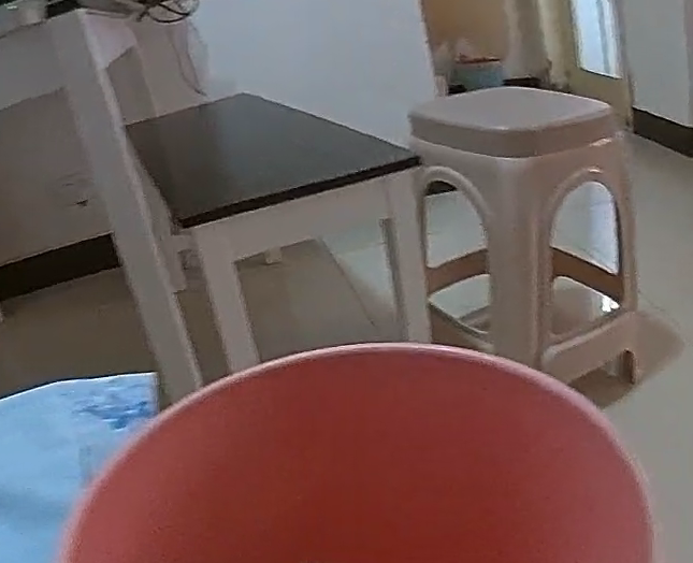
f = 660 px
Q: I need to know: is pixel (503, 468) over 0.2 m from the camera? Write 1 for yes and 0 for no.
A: 1
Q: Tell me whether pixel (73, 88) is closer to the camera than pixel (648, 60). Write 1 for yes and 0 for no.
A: 1
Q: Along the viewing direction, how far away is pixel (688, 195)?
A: 1.91 m
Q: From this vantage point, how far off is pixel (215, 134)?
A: 1.17 m
